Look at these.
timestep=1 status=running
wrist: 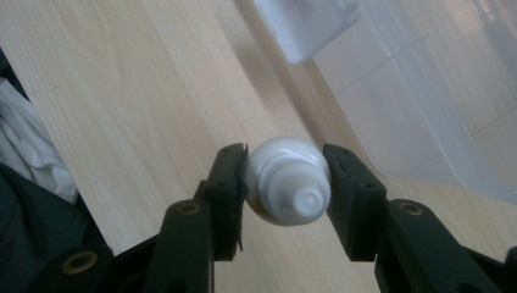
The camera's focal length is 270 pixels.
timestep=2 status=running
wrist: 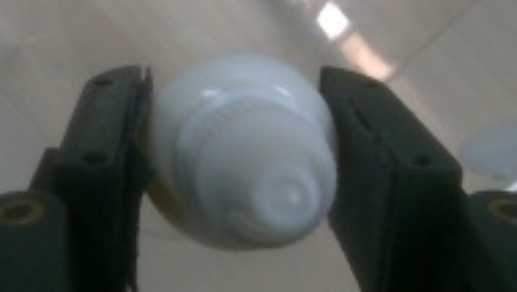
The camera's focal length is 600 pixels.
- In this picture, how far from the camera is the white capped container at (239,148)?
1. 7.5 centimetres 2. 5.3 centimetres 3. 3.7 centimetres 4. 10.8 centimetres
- 1
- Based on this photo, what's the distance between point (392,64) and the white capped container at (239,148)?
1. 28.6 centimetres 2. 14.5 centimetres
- 2
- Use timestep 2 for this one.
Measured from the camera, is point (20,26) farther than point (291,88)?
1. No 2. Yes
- 2
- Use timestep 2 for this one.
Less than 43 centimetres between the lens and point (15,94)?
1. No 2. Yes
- 2
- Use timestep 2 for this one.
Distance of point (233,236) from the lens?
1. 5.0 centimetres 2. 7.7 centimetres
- 2
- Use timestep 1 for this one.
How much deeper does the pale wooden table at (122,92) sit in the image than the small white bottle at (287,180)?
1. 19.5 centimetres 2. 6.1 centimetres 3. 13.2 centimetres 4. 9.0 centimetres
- 3
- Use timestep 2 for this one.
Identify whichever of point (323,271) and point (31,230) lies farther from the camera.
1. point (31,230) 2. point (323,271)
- 2
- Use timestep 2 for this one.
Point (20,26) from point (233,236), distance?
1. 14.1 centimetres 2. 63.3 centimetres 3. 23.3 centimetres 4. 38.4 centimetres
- 1
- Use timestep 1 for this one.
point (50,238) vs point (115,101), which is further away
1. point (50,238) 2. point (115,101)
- 1
